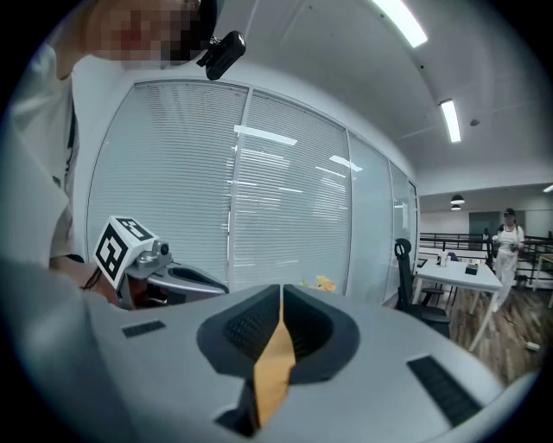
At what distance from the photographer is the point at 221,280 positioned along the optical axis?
75.1 cm

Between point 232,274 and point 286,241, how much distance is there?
435 millimetres

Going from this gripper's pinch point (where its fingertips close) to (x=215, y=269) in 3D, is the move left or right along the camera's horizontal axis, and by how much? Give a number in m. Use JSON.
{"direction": "left", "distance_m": 0.392}

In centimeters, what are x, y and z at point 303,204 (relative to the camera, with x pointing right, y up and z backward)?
(18.9, 12.1, -99.5)

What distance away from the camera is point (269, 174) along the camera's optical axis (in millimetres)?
883

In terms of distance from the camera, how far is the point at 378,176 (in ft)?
4.912

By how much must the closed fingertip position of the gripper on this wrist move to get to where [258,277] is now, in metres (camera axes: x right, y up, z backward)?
(-0.135, -0.340, -0.744)

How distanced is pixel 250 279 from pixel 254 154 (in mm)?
861

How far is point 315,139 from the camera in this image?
1061 millimetres

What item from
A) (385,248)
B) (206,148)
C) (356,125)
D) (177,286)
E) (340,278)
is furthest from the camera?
(385,248)

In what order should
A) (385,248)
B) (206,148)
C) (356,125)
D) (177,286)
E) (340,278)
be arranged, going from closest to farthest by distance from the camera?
(177,286), (206,148), (340,278), (356,125), (385,248)

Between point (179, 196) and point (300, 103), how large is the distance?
50.82 inches

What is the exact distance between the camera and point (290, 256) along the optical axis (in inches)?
37.35

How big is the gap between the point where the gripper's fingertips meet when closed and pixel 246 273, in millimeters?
802

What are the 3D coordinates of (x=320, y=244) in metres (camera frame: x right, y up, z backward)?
(0.343, -0.204, -1.061)

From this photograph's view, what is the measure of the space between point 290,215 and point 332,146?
0.846 m

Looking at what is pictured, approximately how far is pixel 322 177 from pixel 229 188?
0.773 metres

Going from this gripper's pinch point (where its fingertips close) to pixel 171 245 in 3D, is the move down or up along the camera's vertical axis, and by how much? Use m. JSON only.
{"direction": "down", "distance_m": 0.096}

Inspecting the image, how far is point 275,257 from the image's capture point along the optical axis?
90.0cm

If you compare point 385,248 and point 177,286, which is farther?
point 385,248

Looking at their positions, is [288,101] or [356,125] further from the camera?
[356,125]

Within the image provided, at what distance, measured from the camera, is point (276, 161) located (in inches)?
35.61

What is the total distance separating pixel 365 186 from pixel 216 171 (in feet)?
5.009

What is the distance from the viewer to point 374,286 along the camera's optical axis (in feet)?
4.913

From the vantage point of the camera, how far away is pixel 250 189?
0.832m

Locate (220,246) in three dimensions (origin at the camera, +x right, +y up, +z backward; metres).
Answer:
(-0.362, -0.160, -0.757)
